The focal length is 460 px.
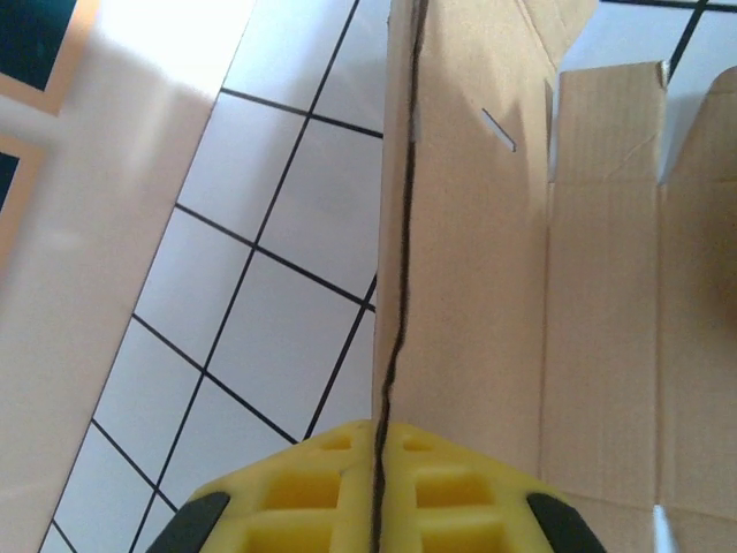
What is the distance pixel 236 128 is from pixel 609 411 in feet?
1.018

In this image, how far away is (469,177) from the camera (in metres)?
0.141

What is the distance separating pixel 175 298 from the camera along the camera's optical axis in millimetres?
358

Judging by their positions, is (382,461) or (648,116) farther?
(648,116)

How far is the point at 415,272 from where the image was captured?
113mm

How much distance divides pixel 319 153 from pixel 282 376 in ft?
0.495

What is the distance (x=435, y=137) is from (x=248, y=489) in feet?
0.311

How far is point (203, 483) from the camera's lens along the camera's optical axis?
321 millimetres

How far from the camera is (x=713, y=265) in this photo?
0.644 feet

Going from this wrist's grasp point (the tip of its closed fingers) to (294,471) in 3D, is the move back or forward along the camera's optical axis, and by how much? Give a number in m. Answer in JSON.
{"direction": "back", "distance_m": 0.023}

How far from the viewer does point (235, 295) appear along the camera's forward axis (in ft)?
1.078

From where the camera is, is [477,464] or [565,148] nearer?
[477,464]

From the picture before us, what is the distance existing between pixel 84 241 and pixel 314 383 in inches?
7.84

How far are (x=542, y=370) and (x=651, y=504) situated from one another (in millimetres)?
70

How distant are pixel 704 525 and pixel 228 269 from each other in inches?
11.95

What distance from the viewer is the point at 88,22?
0.277m

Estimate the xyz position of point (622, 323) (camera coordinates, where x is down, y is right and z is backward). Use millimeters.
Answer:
(20, 118, -208)

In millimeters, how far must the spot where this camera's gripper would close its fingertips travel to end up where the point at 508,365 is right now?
98

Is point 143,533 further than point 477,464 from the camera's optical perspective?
Yes

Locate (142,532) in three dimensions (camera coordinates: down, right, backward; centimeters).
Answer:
(19.3, -17.1, -34.3)

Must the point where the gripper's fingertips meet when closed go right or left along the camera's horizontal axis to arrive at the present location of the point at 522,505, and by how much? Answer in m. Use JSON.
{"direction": "right", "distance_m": 0.019}

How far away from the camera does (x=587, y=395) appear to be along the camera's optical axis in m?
0.210

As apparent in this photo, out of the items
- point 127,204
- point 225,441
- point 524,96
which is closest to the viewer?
point 524,96

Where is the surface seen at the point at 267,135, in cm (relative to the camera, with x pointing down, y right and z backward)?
(-10.5, -7.2, -33.4)

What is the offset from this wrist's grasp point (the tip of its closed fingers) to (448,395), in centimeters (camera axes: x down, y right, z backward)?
(-0.1, 2.2, -3.5)

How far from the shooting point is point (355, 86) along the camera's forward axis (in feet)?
0.990

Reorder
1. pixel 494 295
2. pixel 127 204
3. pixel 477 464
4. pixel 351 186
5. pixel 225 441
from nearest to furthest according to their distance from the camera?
1. pixel 477 464
2. pixel 494 295
3. pixel 351 186
4. pixel 225 441
5. pixel 127 204
